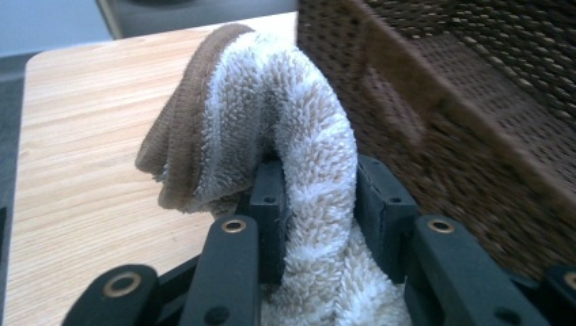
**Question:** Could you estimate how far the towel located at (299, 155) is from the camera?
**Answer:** about 8.9 centimeters

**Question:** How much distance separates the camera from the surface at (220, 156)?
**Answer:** about 9.3 centimeters

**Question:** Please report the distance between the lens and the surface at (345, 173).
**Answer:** about 8.6 centimeters

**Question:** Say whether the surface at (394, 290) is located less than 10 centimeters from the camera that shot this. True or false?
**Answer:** true

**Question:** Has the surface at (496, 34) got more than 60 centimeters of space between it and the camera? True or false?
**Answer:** false

